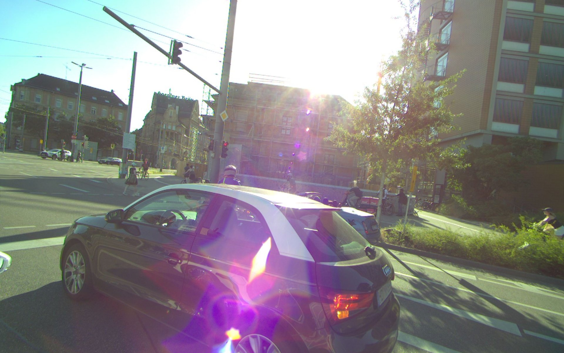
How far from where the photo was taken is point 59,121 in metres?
75.6

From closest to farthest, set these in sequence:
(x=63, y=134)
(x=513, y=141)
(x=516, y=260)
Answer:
(x=516, y=260) → (x=513, y=141) → (x=63, y=134)

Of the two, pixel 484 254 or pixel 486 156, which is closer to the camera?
pixel 484 254

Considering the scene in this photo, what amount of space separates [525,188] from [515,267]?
76.2ft

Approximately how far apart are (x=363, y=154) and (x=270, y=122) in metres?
29.5

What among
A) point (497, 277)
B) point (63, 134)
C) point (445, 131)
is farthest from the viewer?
point (63, 134)

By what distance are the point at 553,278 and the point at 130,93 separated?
2807 cm

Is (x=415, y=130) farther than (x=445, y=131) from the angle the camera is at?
No

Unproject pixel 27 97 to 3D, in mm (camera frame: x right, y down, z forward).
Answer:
(-62377, -20371, 70776)

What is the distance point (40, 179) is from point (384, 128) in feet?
60.6

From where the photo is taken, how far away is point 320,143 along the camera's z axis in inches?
1512

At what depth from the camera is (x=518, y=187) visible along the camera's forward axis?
72.2 ft

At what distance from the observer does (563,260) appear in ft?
23.9

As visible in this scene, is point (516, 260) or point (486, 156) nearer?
point (516, 260)

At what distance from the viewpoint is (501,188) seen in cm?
2465

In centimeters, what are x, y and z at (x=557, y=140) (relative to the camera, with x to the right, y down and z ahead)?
(2487, -386, 2627)

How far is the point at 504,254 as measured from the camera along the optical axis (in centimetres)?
797

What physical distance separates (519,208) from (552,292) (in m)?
20.9

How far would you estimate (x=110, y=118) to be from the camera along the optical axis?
75740 millimetres

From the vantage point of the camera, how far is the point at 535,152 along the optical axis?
21.3m

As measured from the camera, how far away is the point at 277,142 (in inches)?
1454

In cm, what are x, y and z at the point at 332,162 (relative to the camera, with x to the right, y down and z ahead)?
(665, -282, 3884)

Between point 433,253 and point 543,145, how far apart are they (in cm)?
2201
